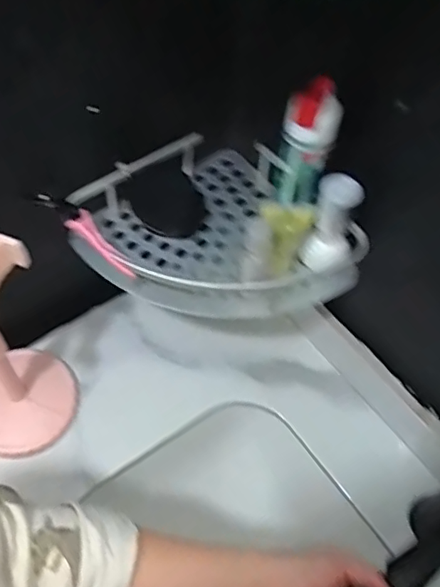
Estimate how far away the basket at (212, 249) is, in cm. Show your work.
Endpoints: (67, 198), (368, 251)
Actual size: about 29.6 cm
Size in pixels = sqrt((368 - 67)^2 + (251 - 198)^2) = 306 px
Focal length: about 560 px
Distance from the camera = focal length * actual size / size in pixels = 560 * 29.6 / 306 = 54.2 cm
